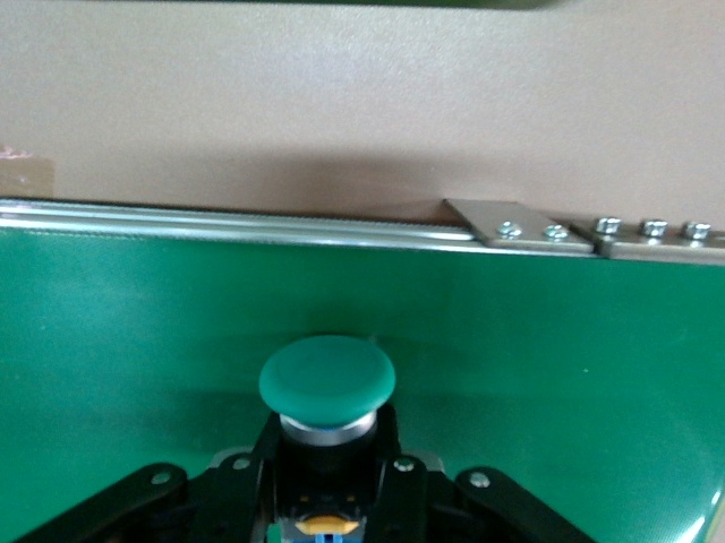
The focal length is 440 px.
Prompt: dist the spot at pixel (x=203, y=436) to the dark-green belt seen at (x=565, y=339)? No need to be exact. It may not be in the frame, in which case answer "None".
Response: Roughly 13 centimetres.

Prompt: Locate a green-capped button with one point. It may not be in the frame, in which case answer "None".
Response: (x=329, y=379)

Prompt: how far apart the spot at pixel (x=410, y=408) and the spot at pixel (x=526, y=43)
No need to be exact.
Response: Roughly 15 centimetres.

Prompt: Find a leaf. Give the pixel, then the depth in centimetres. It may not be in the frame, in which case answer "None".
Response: None

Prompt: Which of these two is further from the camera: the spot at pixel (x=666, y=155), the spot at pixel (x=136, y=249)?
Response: The spot at pixel (x=666, y=155).

